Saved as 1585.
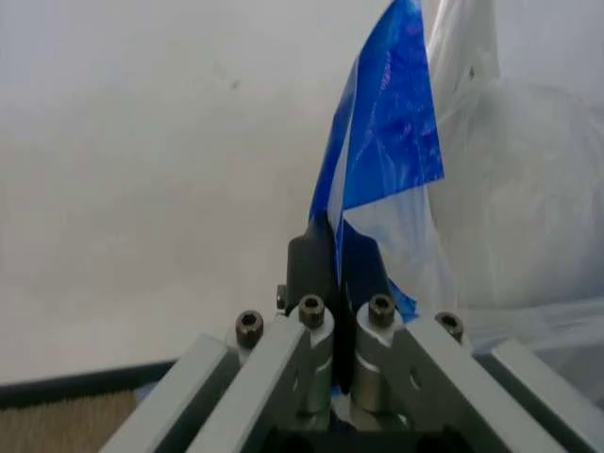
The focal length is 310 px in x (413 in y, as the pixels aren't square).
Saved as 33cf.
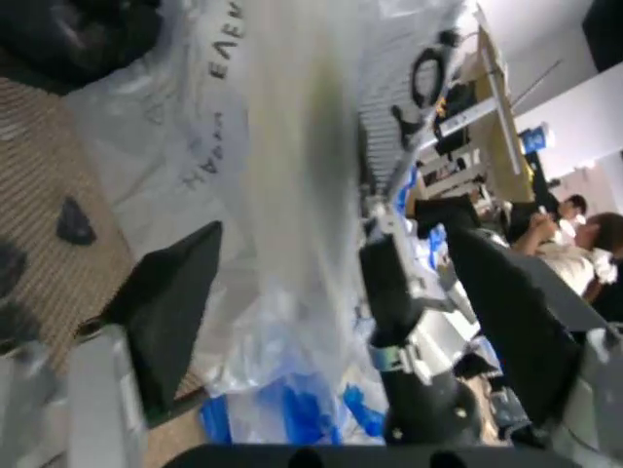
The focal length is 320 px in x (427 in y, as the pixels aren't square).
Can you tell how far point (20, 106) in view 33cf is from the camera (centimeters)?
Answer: 43.8
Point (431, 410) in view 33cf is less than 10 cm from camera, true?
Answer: no
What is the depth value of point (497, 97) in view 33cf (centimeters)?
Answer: 144.6
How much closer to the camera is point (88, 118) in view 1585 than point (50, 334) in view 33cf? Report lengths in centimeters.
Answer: 13.6
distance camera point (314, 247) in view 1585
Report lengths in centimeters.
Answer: 11.5
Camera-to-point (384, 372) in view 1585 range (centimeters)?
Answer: 8.3
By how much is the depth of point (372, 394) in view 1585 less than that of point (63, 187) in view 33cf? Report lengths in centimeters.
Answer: 37.7
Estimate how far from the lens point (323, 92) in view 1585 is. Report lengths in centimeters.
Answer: 35.0
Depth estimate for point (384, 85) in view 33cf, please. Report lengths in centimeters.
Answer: 19.9
